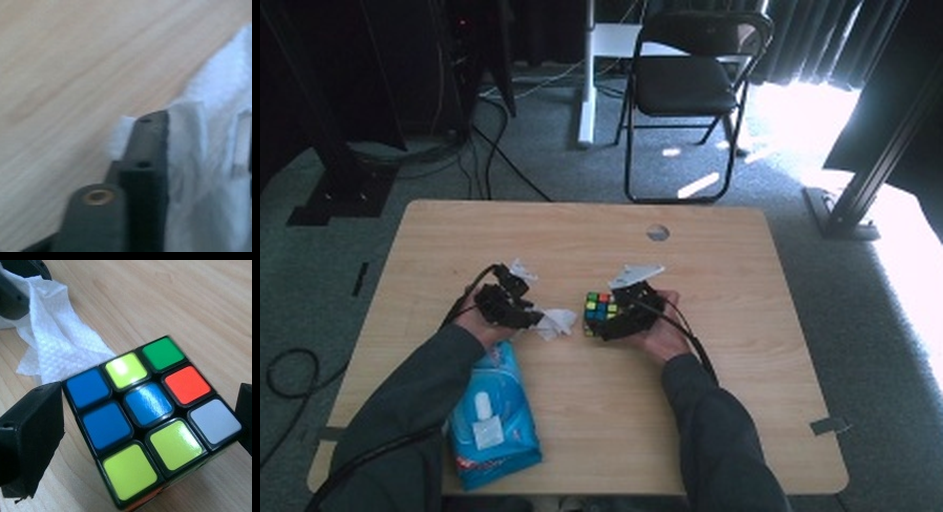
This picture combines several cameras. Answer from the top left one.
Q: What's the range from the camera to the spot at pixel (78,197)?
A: Around 6.9 cm
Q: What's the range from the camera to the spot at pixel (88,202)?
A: Around 6.7 cm
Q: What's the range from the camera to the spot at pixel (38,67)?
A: Around 15.7 cm
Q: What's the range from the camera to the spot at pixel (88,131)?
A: Around 14.7 cm
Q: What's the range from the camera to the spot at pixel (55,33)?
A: Around 16.1 cm
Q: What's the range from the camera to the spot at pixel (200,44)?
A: Around 15.2 cm
